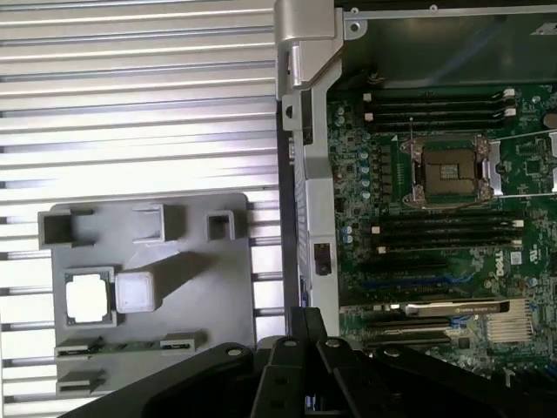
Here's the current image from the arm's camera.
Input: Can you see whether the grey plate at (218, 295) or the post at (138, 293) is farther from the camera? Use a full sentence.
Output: From the camera's viewpoint, the farther of the grey plate at (218, 295) and the post at (138, 293) is the grey plate.
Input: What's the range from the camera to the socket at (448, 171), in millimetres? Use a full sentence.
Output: From where the picture was taken, the socket at (448, 171) is about 361 mm away.
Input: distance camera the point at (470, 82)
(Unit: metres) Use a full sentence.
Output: The point at (470, 82) lies at roughly 0.358 m from the camera.
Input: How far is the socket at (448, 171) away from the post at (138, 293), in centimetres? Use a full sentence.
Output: The direct distance between the socket at (448, 171) and the post at (138, 293) works out to 32.0 cm.
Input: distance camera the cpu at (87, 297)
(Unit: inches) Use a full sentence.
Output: The distance between the lens and the cpu at (87, 297) is 14.0 in.
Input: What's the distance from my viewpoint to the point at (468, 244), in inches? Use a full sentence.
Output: The point at (468, 244) has a depth from the camera of 14.1 in.
